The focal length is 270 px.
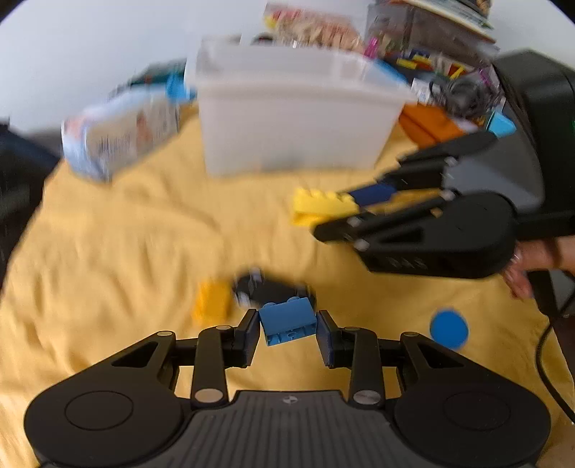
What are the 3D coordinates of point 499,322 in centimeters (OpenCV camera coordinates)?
(22.5, 7.0, 21.4)

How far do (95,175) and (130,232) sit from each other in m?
0.132

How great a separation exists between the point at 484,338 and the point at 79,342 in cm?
35.9

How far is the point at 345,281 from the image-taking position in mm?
234

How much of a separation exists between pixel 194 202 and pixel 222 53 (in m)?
0.235

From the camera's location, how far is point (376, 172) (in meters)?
0.367

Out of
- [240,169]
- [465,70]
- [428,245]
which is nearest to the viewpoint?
[428,245]

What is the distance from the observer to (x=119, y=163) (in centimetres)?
29.1

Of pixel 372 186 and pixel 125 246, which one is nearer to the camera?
pixel 372 186

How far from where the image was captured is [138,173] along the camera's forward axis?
0.296m

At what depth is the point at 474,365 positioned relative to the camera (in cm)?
6.4

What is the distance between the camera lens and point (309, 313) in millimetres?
152

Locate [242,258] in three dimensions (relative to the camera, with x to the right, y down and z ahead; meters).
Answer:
(-0.040, 0.002, 0.235)

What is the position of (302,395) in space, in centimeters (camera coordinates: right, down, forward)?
(0.4, 3.4, 6.0)

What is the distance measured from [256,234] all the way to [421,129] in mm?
422

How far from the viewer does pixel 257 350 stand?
0.189 meters

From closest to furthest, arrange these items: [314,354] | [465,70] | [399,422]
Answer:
[399,422], [314,354], [465,70]

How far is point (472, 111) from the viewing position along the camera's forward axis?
0.368m

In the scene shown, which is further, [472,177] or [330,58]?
[330,58]

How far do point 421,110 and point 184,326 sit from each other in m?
0.541

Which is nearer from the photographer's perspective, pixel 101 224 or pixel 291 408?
pixel 291 408

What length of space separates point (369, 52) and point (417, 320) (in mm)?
558

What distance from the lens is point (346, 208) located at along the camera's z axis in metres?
0.198
